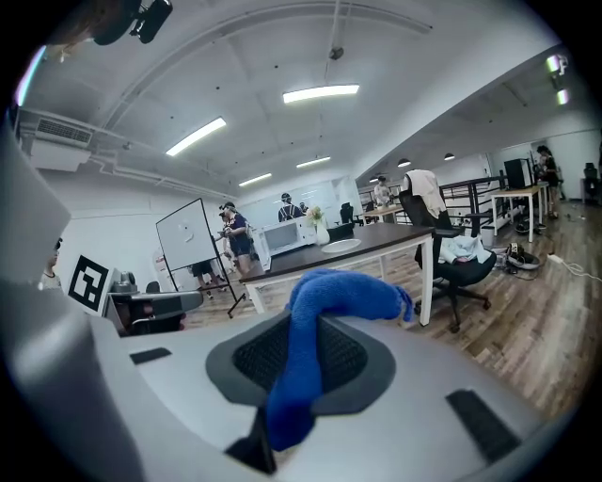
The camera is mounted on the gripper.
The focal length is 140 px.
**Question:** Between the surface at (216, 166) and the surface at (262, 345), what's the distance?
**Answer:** Close to 5954 mm.

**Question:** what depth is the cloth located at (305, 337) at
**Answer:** Close to 92 mm.

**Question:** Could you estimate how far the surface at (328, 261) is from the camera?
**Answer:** That's 739 mm.

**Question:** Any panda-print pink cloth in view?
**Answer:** no

